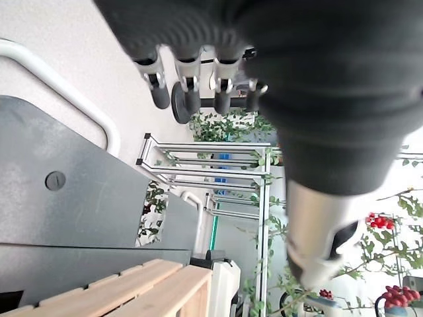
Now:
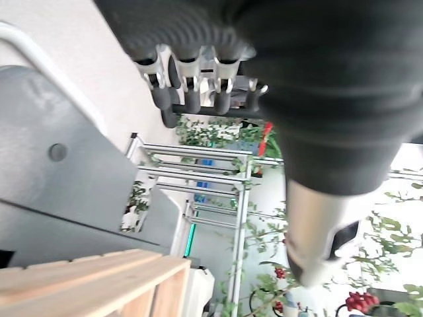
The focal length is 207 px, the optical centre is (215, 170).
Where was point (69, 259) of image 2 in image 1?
[85, 285]
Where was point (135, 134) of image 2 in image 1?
[149, 134]
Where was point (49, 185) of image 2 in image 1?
[51, 217]
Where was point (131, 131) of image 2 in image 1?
[144, 131]
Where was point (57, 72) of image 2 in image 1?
[63, 83]
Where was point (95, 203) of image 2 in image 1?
[106, 223]
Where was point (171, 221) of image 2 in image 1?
[190, 223]
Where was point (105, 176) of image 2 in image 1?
[113, 193]
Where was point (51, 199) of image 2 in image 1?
[56, 230]
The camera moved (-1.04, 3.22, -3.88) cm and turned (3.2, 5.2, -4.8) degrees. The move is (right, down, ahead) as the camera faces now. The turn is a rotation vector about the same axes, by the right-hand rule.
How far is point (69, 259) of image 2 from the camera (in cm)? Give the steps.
In image 1: (85, 285)
Lens distortion: small
With the camera's turn undone = (85, 285) rotated by (-3.2, -5.2, 4.8) degrees = (41, 296)
Disparity in y = 296 − 259 = 37 px
Pixels from centre = 296 − 170 = 126 px
Depth = (focal length × move down − pixels from centre × move ahead) / disparity = (207 × 3.22 − 126 × (-3.88)) / 37 = (666.54 − (-488.88)) / 37 = 1155.42 / 37 = 31.2 cm
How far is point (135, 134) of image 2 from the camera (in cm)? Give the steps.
In image 1: (149, 134)
Lens distortion: small
With the camera's turn undone = (149, 134) rotated by (-3.2, -5.2, 4.8) degrees = (131, 139)
Disparity in y = 139 − 134 = 5 px, too small to triangulate
Depth ≈ 120.3 cm
